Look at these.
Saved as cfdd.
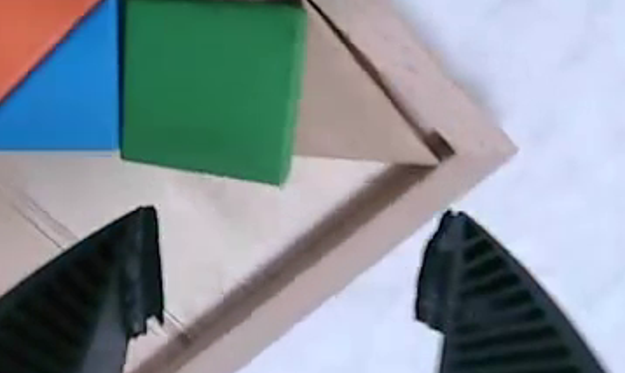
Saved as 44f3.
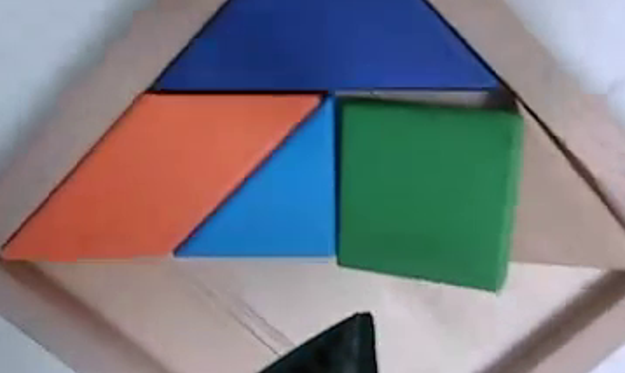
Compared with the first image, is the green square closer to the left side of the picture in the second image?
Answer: no
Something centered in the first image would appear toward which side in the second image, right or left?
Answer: right
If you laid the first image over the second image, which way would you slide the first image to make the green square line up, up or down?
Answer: down
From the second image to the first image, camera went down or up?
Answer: down
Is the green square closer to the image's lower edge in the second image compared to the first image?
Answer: yes
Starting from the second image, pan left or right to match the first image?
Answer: right
